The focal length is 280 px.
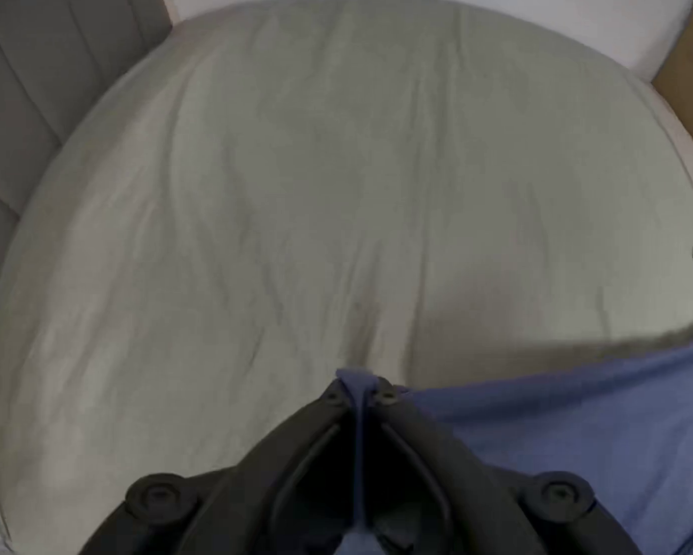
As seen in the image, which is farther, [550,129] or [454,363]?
[550,129]

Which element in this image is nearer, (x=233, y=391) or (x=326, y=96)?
(x=233, y=391)

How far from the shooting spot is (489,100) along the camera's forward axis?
0.880ft

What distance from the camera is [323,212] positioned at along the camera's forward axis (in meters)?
0.21

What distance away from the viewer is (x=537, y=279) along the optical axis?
0.19 m

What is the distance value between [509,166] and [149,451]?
38.2 cm

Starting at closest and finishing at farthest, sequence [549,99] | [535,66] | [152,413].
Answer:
[152,413] < [549,99] < [535,66]

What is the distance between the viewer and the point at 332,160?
0.757 feet

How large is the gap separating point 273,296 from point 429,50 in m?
0.40

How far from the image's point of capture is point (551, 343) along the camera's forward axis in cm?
16.8

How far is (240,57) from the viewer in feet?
1.07

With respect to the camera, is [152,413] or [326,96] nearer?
[152,413]

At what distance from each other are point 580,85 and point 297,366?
61.4cm

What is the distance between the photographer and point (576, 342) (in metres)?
0.17

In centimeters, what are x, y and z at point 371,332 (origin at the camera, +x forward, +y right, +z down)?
(17.8, 1.6, 3.5)

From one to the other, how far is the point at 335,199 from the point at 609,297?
25.1cm

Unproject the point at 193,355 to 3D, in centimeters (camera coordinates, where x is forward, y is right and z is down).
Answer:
(17.4, -10.5, 5.4)

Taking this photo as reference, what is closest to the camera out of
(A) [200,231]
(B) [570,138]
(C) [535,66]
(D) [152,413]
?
(D) [152,413]

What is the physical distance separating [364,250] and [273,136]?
15.0 cm

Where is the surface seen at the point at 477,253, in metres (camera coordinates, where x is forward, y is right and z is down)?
(0.195, 0.096, -0.017)

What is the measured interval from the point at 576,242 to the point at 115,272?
40.7cm

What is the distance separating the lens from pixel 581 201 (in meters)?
0.21

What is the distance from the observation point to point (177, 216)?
0.709 ft
